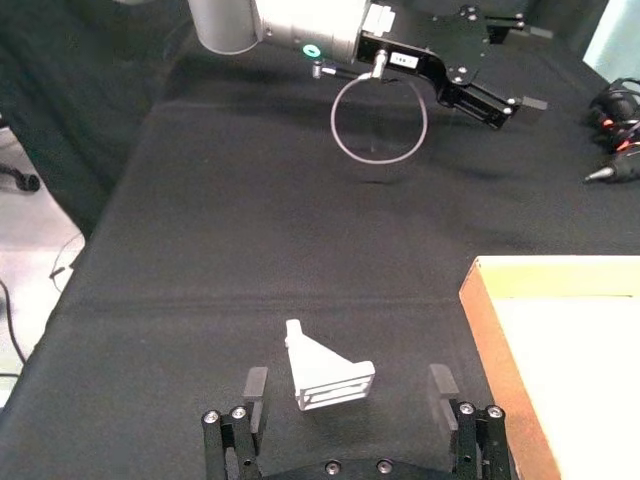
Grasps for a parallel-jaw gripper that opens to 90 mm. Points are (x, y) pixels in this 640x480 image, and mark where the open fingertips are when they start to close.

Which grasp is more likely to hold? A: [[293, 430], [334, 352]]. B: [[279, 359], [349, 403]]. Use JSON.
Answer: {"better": "A", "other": "finger_hits_object"}

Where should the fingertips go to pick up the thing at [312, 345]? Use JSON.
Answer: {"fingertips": [[265, 356], [388, 380]]}

